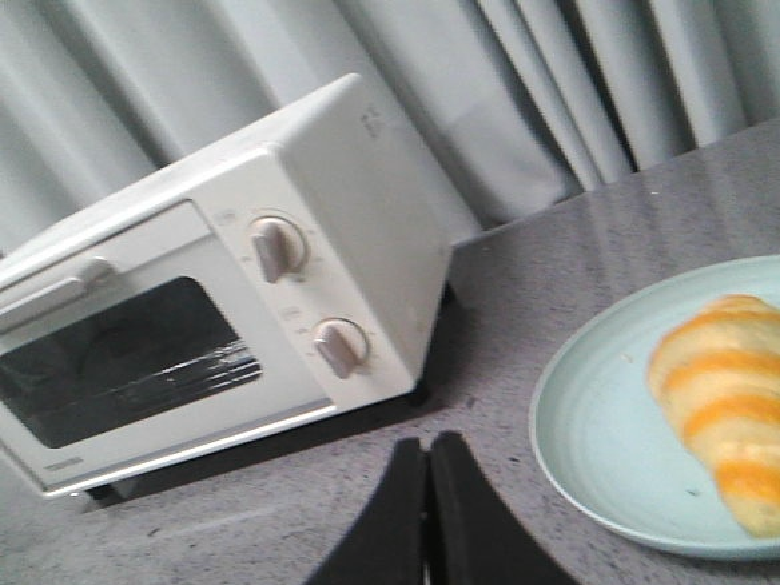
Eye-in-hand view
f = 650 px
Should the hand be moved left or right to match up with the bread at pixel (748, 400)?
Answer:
right
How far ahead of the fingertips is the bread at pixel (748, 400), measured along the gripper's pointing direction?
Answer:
around 14.2 cm
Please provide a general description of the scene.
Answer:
A white toaster oven stands on a grey surface in front of pale curtains. To its right, a piece of bread rests on a round, pale green plate. Part of a dark gripper is visible at the bottom edge of the view.
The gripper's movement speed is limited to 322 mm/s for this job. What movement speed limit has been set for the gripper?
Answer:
322 mm/s
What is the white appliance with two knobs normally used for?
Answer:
It is normally used for toasting, baking or heating food.
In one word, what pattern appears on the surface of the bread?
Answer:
Stripes
